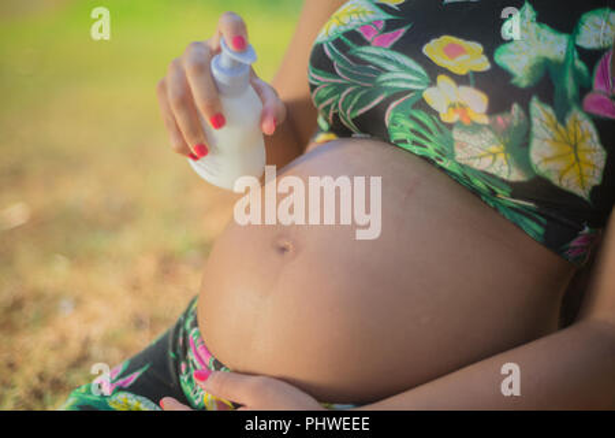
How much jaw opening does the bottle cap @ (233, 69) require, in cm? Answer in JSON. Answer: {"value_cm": 3.5}
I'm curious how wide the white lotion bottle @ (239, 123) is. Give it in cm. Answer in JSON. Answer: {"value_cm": 5.6}
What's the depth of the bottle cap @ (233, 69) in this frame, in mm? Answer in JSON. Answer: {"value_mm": 780}
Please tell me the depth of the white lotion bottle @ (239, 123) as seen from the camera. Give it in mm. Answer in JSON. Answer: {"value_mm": 802}
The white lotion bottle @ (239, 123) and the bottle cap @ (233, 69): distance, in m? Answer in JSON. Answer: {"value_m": 0.053}
